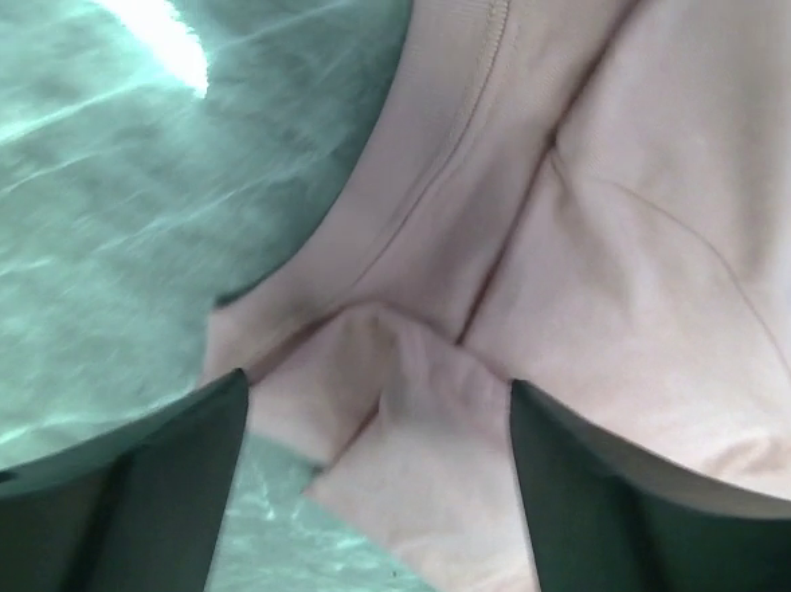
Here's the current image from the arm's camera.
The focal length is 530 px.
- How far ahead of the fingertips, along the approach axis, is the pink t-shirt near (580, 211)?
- About 5.0 cm
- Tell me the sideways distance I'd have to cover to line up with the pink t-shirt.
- Right: 6.2 cm
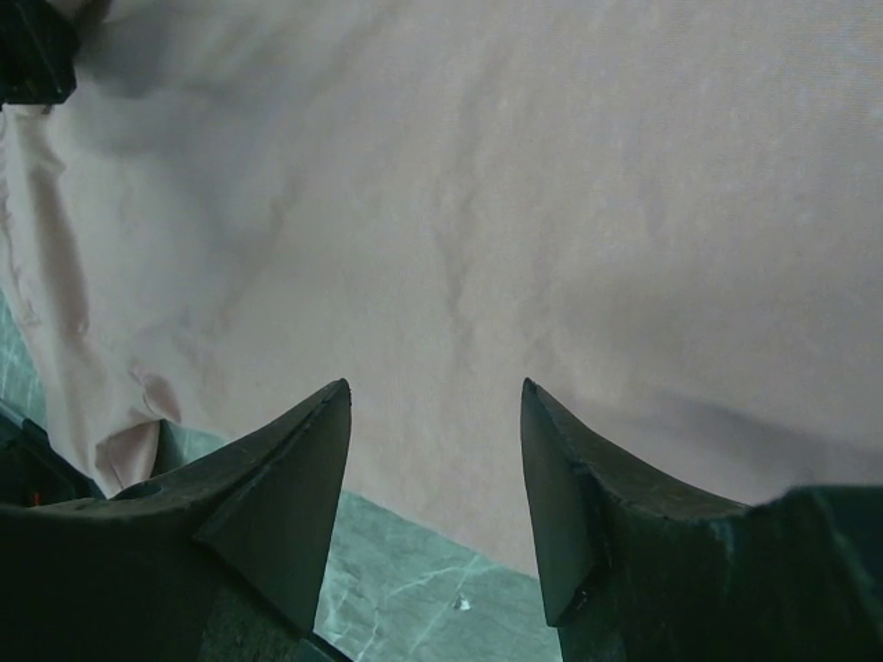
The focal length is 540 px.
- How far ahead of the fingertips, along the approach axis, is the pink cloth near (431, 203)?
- About 10.2 cm
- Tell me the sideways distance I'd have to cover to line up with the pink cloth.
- Left: 0.4 cm
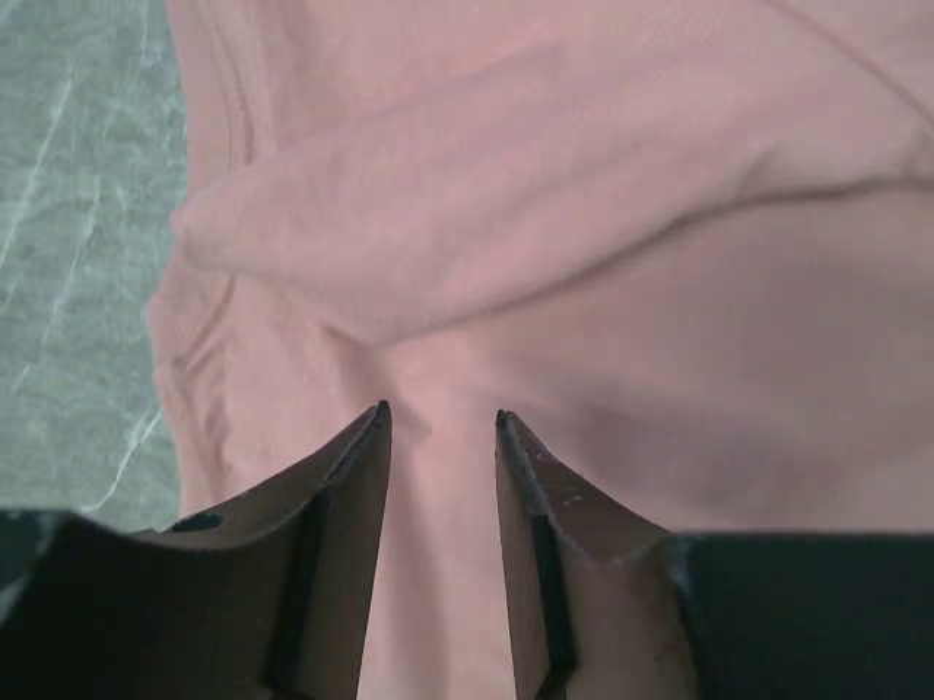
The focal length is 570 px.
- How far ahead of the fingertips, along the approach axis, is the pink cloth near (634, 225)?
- About 5.3 cm
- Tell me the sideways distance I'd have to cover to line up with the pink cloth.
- Right: 5.4 cm
